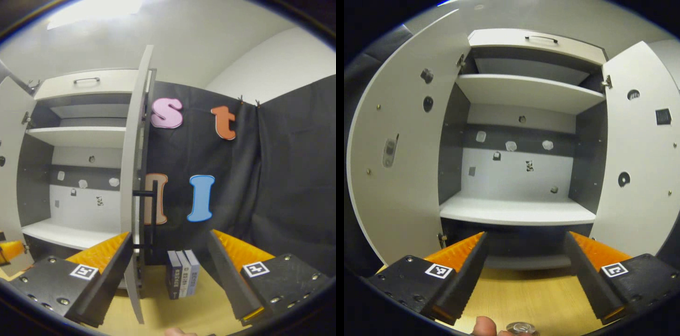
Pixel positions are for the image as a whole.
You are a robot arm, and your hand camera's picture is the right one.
* **larger camera distance the spot at (635, 189) or the spot at (476, 205):** spot at (476, 205)
* **the cabinet shelf seen at (517, 212) vs the spot at (581, 157) closest:** cabinet shelf seen at (517, 212)
* **the spot at (615, 169) camera range (centimeters):** 31.0
* **further back: the spot at (472, 99) or the spot at (544, 60):** spot at (472, 99)
* **the spot at (585, 99) depth value (centimeters):** 41.2
